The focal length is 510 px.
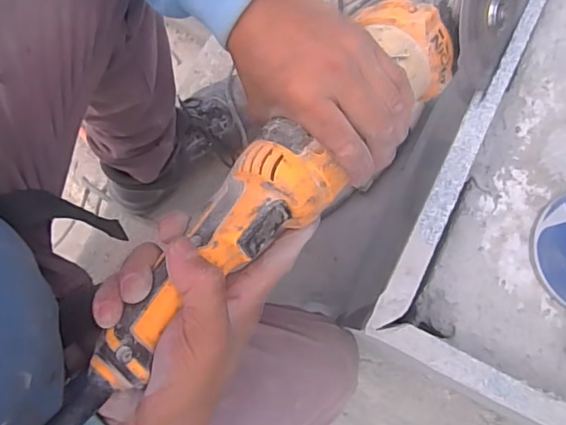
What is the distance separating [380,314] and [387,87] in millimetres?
153

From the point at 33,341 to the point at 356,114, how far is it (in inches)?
10.77

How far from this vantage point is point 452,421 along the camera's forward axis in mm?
749

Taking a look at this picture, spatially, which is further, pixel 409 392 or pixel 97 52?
pixel 409 392

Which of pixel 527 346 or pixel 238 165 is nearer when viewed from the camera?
pixel 238 165

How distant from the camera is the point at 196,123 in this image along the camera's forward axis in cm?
73.9

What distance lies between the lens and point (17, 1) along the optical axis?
374 mm

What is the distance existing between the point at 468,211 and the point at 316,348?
0.795 ft

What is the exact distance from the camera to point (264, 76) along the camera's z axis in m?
0.305

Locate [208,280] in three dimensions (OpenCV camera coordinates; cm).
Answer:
(-3.7, 3.4, 26.2)

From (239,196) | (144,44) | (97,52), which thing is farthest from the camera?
(144,44)

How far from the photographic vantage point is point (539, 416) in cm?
33.1

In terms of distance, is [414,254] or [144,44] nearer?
[414,254]

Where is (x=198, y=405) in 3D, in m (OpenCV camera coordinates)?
(-0.041, 0.095, 0.256)

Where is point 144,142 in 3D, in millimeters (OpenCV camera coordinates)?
(-171, -89, 643)

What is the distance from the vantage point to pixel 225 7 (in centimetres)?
30.5

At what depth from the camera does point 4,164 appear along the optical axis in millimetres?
433

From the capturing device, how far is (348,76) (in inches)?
11.42

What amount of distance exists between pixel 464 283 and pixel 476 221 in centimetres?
5.1

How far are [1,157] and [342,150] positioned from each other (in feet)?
0.979

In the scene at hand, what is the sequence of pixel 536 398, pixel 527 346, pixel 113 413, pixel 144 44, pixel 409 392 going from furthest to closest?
pixel 409 392 → pixel 144 44 → pixel 527 346 → pixel 536 398 → pixel 113 413

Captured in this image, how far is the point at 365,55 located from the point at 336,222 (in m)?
0.536

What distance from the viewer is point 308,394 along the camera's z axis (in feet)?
1.742
